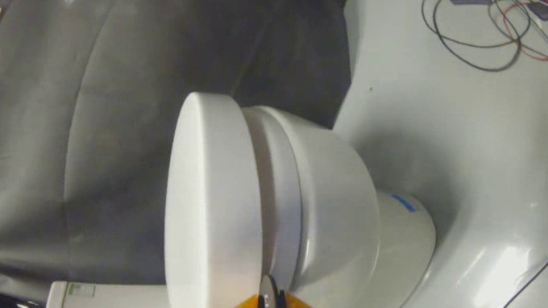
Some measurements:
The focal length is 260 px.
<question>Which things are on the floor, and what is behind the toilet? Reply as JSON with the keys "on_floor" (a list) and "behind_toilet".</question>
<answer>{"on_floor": ["toilet", "wires"], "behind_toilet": "dark sheet"}</answer>
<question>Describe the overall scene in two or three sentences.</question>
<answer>The view is turned sideways and shows a white toilet on a shiny grey floor, with a dark, creased sheet behind it. Some thin wires lie on the floor in a corner of the view. The tip of a gripper with orange-yellow parts pokes in at the edge of the photo.</answer>
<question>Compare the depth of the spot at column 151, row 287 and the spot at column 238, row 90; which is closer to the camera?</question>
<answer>Pretty sure it's the spot at column 151, row 287.</answer>
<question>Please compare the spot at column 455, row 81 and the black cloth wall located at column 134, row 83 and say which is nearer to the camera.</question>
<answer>The spot at column 455, row 81 is closer to the camera.</answer>
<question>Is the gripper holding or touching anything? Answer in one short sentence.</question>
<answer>Its tip is at the edge of the white lid and seat, but whether it is touching them isn't clear.</answer>
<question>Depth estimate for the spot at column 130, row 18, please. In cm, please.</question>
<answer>It's about 46.2 centimetres away.</answer>
